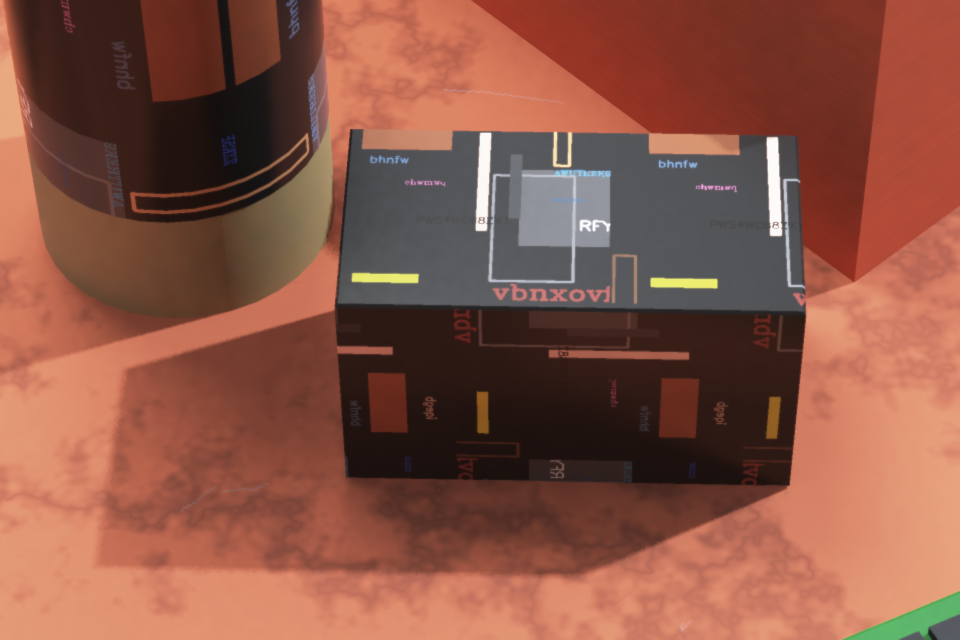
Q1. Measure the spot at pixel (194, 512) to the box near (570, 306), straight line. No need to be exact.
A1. That's roughly 0.13 metres.

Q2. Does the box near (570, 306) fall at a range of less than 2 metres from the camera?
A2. Yes.

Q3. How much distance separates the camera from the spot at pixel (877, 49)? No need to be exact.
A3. I'd say 0.85 metres.

